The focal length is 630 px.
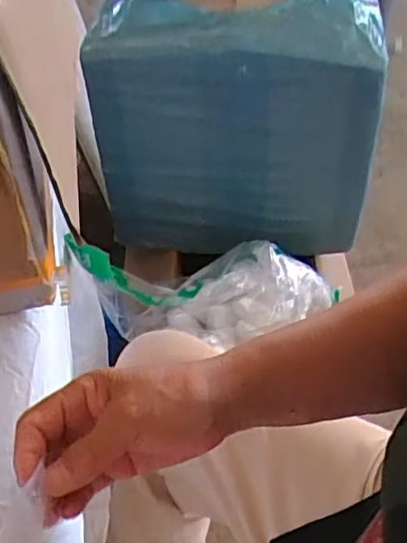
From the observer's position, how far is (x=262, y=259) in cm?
91.8

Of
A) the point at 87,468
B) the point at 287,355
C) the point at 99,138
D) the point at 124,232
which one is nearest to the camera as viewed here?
the point at 87,468

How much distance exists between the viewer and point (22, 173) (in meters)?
0.414

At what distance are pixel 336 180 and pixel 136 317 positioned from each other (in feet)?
1.408

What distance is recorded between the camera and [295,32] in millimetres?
858

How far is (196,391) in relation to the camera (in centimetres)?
35.3

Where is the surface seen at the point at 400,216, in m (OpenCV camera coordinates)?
(0.495, -0.138, 1.605)

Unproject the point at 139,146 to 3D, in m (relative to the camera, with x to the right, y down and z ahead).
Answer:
(-0.097, -0.189, 0.979)

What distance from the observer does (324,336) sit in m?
0.387

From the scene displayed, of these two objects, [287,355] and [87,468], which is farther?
[287,355]

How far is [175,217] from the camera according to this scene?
43.43 inches

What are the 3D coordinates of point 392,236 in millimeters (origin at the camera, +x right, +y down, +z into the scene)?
(461, -85, 1556)

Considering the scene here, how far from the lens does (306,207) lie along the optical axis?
1.075 m

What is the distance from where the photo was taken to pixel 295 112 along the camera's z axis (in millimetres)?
941

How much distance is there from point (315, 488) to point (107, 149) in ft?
2.060

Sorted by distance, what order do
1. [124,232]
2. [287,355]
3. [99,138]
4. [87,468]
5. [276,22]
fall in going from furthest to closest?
[124,232]
[99,138]
[276,22]
[287,355]
[87,468]

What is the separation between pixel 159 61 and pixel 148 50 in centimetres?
2.1

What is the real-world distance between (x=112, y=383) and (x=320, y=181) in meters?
0.762

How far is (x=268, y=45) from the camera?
0.868 m

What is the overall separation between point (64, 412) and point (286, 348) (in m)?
0.135

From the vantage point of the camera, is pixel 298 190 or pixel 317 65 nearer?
pixel 317 65

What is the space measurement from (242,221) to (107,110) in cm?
29.2

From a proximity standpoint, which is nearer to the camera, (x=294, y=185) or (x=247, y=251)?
(x=247, y=251)
